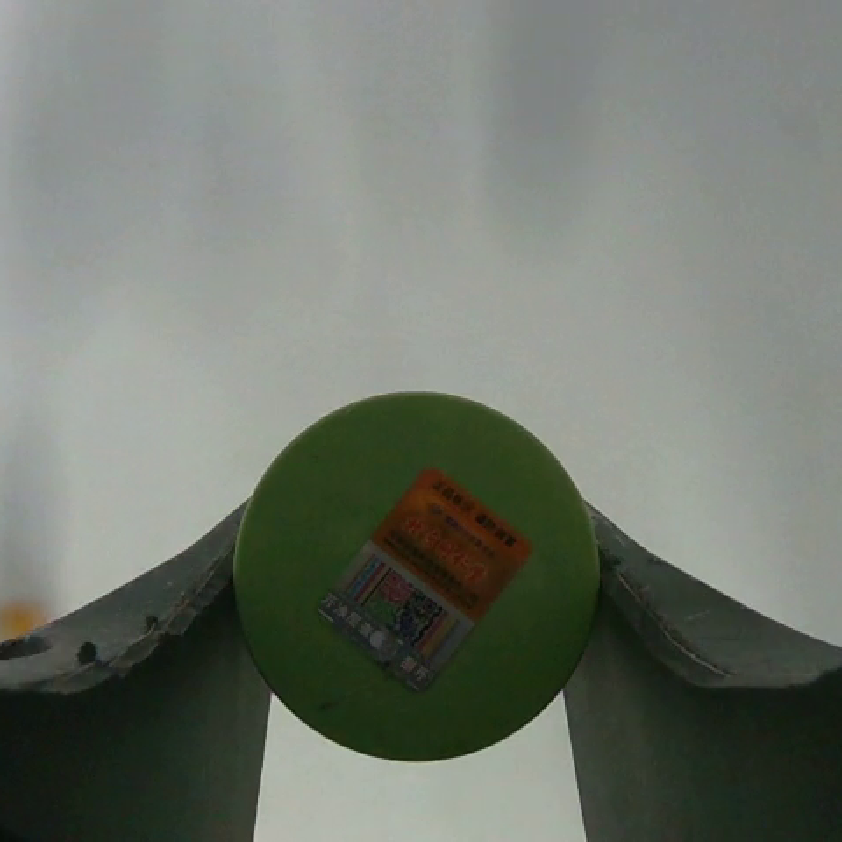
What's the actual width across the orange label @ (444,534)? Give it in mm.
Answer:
~17 mm
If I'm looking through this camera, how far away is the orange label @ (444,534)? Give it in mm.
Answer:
~98 mm
